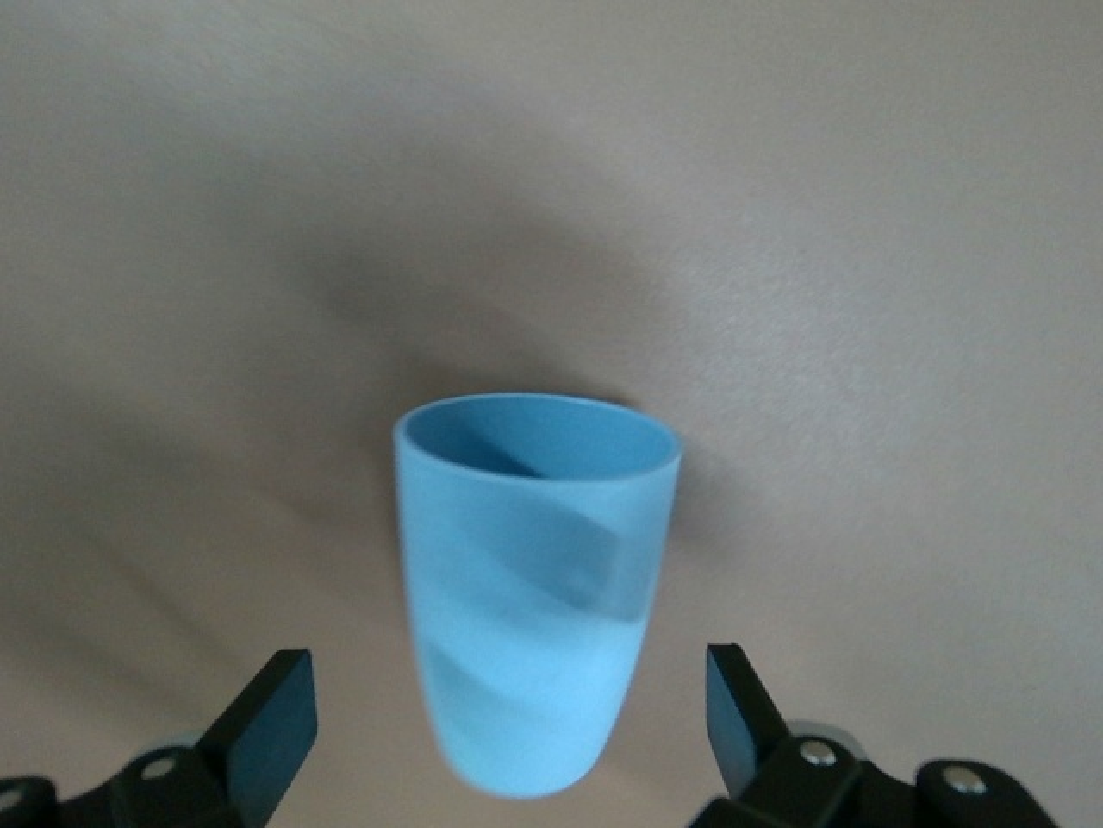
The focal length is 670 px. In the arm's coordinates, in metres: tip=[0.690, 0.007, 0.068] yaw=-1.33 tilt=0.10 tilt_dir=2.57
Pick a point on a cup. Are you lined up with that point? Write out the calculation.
Cup: pixel (536, 589)
Where the gripper would land: (511, 659)
Error right in the image ≈ 0.007 m
Error up in the image ≈ 0.022 m
Image right, in the arm's axes = (cos(yaw), sin(yaw)) = (cos(-1.33), sin(-1.33)) = (0.238, -0.971)
Image up, in the arm's axes = (-sin(yaw), cos(yaw)) = (0.971, 0.238)
Move = error right × image right + error up × image up = 0.007 × (0.238, -0.971) + 0.022 × (0.971, 0.238) = (0.023, -0.002) m
New position = tip + move = (0.690, 0.007) + (0.023, -0.002) = (0.713, 0.005) m
Length of the move = √(0.023² + (-0.002)²) = 0.023 m
Lined up (within 0.02 m)? 0.023 ≥ 0.02, so no
